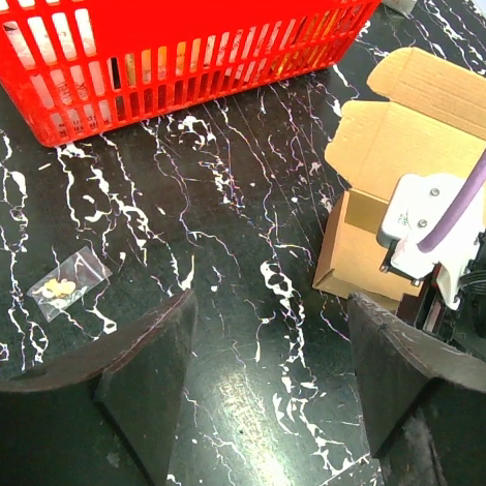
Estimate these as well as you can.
The cardboard at (445, 111) is fixed in place; which horizontal direction should the red basket at (86, 64) be shifted to reach it? Right
Would a 49 centimetres advance along the gripper axis move the fingertips beyond the level of the cardboard at (445, 111)? Write 1 for yes and 0 for no. 1
would the gripper's fingertips end up short of the red basket at (86, 64) after going 10 centimetres forward? Write 1 for yes and 0 for no. 1
